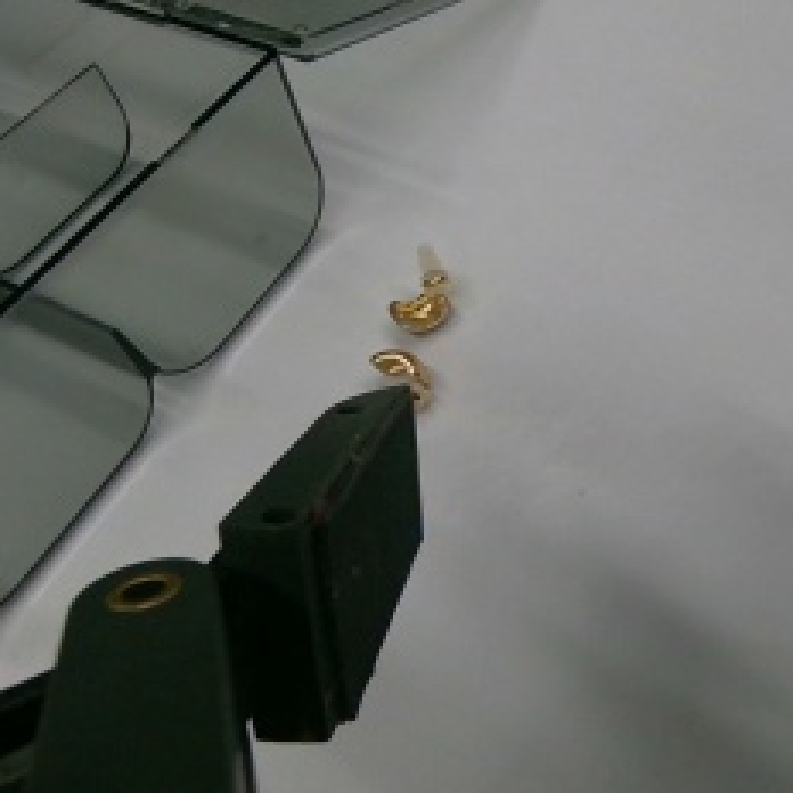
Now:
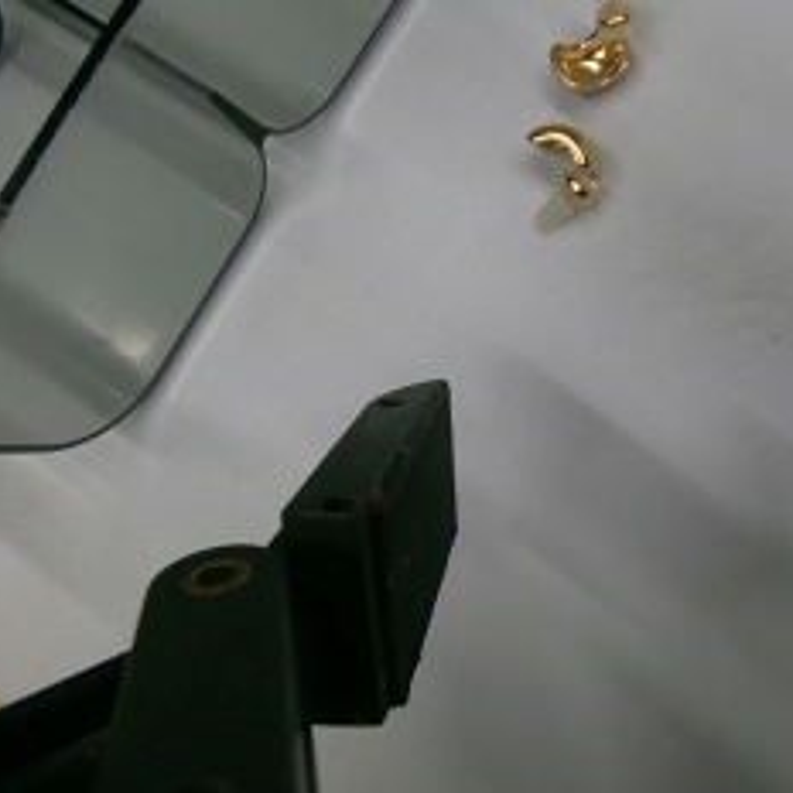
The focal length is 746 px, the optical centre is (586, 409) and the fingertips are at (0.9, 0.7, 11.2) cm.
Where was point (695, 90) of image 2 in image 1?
[502, 326]
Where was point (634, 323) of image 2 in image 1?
[463, 494]
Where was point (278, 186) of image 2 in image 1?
[162, 419]
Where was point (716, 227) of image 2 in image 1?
[526, 416]
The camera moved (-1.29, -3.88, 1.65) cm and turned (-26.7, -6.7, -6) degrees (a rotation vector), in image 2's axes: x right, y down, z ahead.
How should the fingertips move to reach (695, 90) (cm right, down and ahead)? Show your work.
In image 1: (502, 326)
Lens distortion: small
Without the rotation = (502, 326) rotated by (26.7, 6.7, 6) degrees = (615, -80)
Shift in y = -80 - 90 = -170 px
Pixels from centre = -80 - 409 = -489 px
Depth = (focal length · move down - pixels from centre · move ahead) / shift = (746 · (-3.88) - (-489) · 1.65) / (-170) = (-2894.48 - (-806.85)) / (-170) = -2087.63 / (-170) = 12.3 cm
Right of the camera = (x - centre x) · depth / focal length = (695 - 586) · 12.3 / 746 = 1.8 cm
Down from the camera = (y - centre y) · depth / focal length = (90 - 409) · 12.3 / 746 = -5.3 cm
From the fingertips = (right, down, depth) - fingertips = (1.8, -5.3, 12.3) - (0.9, 0.7, 11.2) = (0.9, -6.0, 1.1) cm
Between the fingers? no
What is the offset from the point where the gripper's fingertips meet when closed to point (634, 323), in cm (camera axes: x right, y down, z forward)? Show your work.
In image 1: (463, 494)
Lens distortion: small
Without the rotation = (463, 494) rotated by (26.7, 6.7, 6) degrees = (559, 126)
Shift in y = 126 - 323 = -197 px
Pixels from centre = 126 - 409 = -283 px
Depth = (focal length · move down - pixels from centre · move ahead) / shift = (746 · (-3.88) - (-283) · 1.65) / (-197) = (-2894.48 - (-466.95)) / (-197) = -2427.53 / (-197) = 12.3 cm
Right of the camera = (x - centre x) · depth / focal length = (634 - 586) · 12.3 / 746 = 0.8 cm
Down from the camera = (y - centre y) · depth / focal length = (323 - 409) · 12.3 / 746 = -1.4 cm
From the fingertips = (right, down, depth) - fingertips = (0.8, -1.4, 12.3) - (0.9, 0.7, 11.2) = (-0.1, -2.1, 1.1) cm
Between the fingers? no
